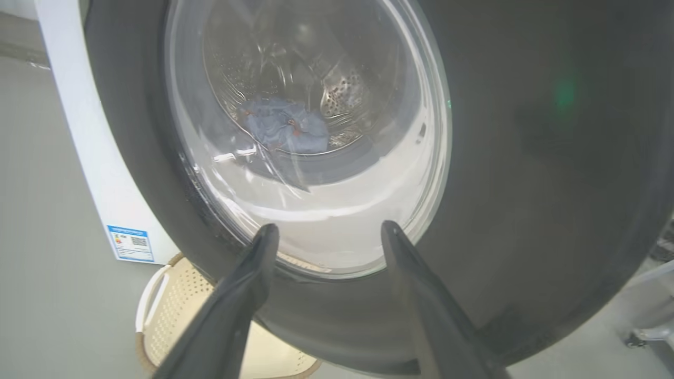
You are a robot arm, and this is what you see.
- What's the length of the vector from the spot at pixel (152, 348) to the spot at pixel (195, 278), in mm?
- roughly 142 millimetres
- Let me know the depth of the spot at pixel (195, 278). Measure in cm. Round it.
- About 48 centimetres.
